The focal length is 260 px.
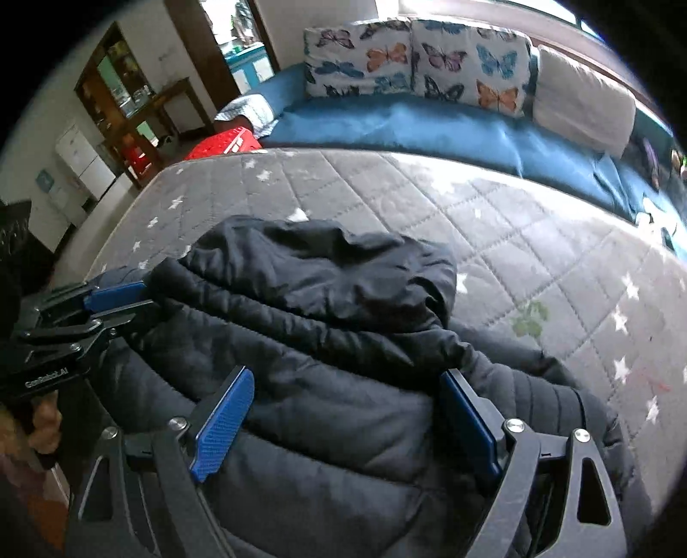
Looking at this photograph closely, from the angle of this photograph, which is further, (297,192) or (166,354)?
(297,192)

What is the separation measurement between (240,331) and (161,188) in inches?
14.54

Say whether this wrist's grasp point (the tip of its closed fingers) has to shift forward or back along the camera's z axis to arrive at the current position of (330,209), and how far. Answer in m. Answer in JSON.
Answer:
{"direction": "forward", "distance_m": 0.071}

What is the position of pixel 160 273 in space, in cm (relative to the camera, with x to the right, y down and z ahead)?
(-12.6, -1.4, 14.8)

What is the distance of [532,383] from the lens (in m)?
0.10

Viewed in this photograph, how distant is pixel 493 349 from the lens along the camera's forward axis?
11.7 cm

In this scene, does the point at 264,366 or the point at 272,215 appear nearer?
the point at 264,366

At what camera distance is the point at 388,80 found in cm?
86.7

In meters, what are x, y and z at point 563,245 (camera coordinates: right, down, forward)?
(0.161, -0.036, 0.143)

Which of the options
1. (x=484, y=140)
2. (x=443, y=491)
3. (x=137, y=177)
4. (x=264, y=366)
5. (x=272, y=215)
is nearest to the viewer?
(x=443, y=491)

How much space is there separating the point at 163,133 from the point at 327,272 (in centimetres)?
285.6

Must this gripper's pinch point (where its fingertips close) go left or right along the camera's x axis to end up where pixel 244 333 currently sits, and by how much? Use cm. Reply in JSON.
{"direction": "left", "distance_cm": 5.4}

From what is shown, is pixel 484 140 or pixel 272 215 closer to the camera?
pixel 272 215

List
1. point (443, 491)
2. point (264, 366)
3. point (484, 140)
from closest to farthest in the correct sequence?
point (443, 491) → point (264, 366) → point (484, 140)

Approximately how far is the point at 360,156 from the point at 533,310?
8.22 inches

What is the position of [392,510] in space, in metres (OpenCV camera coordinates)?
(0.019, 0.086, 0.077)

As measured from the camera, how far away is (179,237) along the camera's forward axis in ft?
0.79

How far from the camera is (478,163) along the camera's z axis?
1.962ft

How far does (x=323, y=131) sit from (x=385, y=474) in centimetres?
91.7

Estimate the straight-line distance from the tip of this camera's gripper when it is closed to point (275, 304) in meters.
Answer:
0.05

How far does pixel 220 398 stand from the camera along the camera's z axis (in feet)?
0.27

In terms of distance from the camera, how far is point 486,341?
0.395ft

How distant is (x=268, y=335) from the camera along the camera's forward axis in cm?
13.2

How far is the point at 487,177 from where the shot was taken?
0.651ft

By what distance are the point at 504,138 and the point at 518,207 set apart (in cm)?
72.7

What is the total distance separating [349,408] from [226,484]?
0.07 metres

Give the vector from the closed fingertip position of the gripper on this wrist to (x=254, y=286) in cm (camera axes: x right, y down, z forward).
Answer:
(-5.2, -4.1, 1.4)
